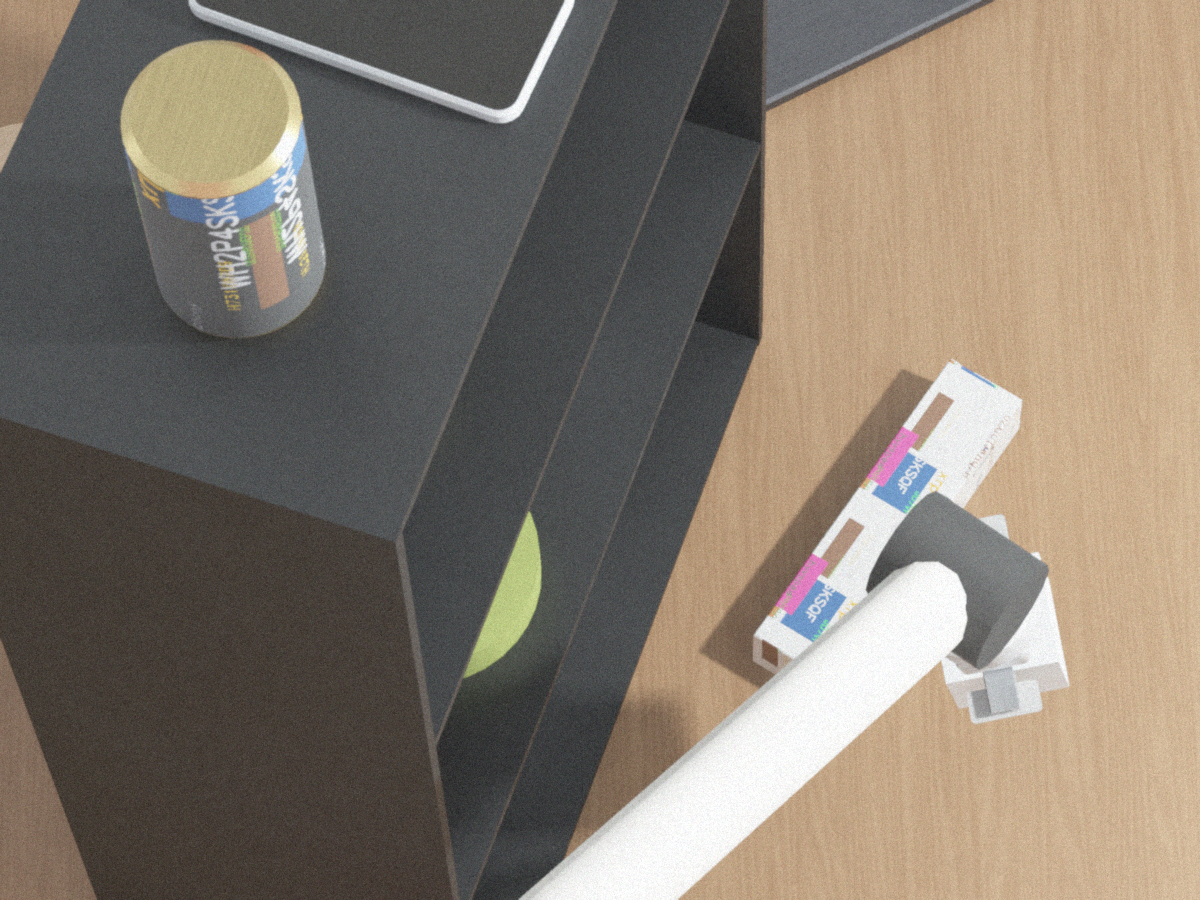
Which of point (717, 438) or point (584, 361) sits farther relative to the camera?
point (717, 438)

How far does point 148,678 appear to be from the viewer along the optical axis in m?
1.98

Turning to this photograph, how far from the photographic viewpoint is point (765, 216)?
2558mm

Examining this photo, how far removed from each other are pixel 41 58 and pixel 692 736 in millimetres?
553

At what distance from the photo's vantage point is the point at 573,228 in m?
2.05

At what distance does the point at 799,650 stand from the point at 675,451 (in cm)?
14.8

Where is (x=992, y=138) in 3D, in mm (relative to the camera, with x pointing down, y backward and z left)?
(-174, -2575, -219)

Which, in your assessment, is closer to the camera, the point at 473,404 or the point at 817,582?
the point at 473,404

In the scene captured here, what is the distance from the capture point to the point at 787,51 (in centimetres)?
258.8

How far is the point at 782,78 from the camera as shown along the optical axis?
101.62 inches

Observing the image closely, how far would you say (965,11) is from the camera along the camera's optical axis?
260.3 cm

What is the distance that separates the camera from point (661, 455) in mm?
2490

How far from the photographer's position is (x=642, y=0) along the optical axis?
82.54 inches

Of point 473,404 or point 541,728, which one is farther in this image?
point 541,728

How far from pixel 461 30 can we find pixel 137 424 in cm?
20.7

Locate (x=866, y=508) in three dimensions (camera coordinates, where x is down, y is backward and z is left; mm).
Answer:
(31, -2441, -141)

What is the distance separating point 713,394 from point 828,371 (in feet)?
0.21
